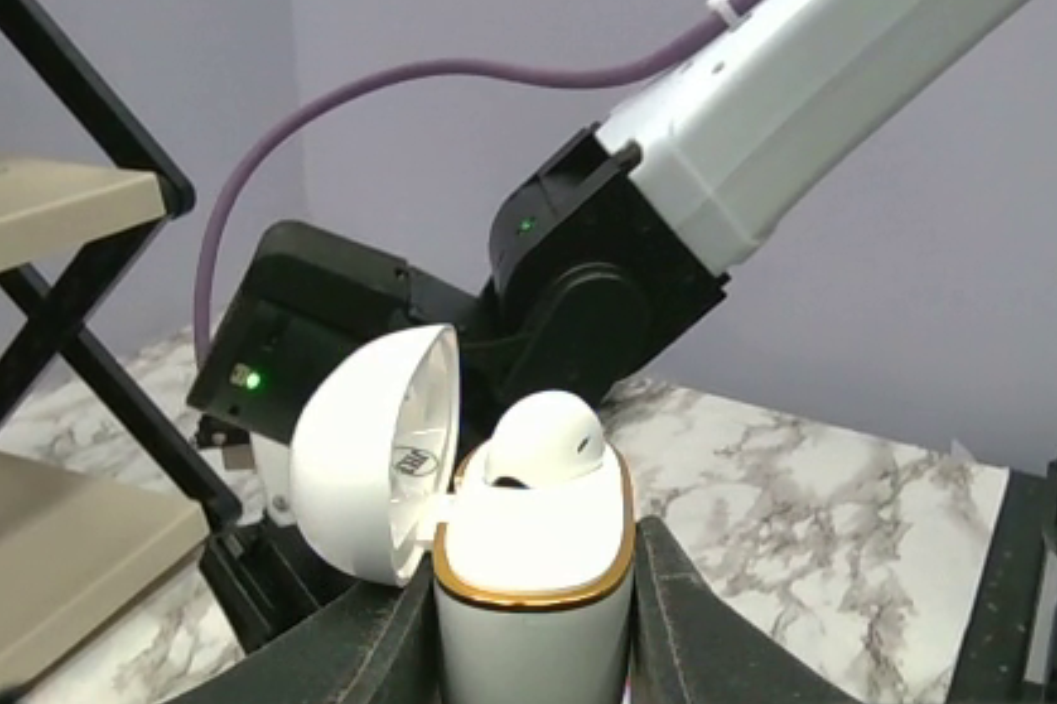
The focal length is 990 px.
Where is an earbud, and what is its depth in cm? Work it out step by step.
Location: (548, 440)
Edge pixels: (490, 440), (604, 440)
Span in pixels = 604 − 490 = 114 px
Physical span ≈ 1.5 cm
Depth = focal length × physical span / span in pixels = 990 × 1.5 / 114 = 13.0 cm
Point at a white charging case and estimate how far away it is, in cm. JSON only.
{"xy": [533, 561], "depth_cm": 10.9}
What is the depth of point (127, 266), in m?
0.549
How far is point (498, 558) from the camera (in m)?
0.110
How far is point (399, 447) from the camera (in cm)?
12.6
